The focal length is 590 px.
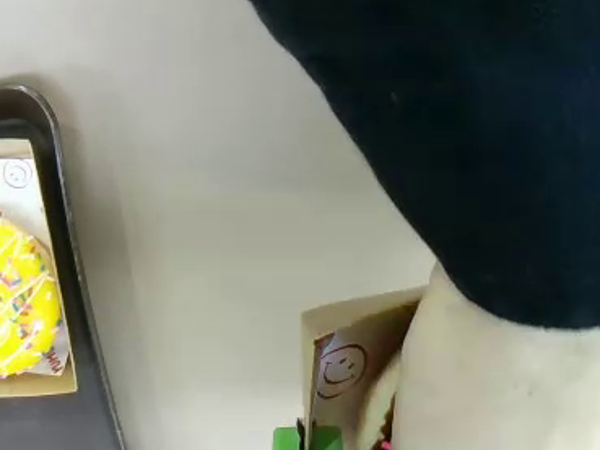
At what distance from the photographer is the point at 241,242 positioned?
12.84 inches

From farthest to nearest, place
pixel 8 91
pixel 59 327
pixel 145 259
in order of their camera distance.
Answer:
pixel 145 259, pixel 59 327, pixel 8 91

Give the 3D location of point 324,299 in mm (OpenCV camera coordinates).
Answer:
(14, 43, 335)

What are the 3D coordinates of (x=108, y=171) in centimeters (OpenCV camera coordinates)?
(-10.6, -3.1, 31.5)

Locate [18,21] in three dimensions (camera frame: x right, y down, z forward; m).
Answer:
(-0.157, -0.118, 0.293)

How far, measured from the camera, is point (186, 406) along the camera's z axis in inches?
13.81

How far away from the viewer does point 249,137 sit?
0.31m

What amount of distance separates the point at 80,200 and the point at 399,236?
0.594ft

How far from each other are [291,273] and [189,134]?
0.316 feet

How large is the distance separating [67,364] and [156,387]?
59 millimetres

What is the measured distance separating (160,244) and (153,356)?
7.1 cm

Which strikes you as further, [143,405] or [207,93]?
[143,405]

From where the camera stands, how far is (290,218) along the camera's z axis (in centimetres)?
32.3

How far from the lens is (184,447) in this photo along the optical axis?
14.09 inches

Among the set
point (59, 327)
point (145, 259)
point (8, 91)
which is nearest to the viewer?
point (8, 91)

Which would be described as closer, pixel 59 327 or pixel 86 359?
pixel 59 327

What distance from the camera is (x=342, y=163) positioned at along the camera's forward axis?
0.32 meters

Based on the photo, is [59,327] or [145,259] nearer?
[59,327]

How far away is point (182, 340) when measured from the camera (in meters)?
0.34

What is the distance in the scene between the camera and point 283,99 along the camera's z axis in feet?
1.01

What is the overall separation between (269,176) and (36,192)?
0.13 meters

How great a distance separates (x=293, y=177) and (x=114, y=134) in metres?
0.10

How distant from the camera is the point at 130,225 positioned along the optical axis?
1.057ft
